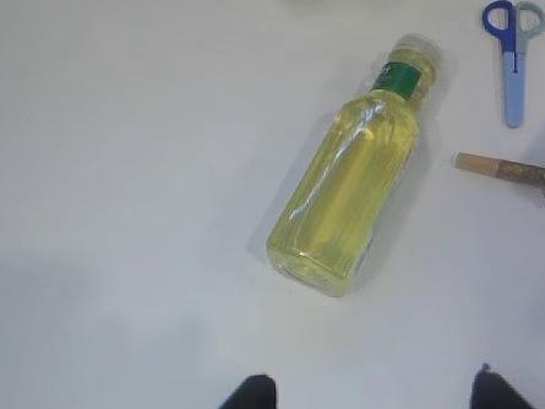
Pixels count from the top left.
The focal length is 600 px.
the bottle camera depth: 0.388 m
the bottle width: 0.057 m
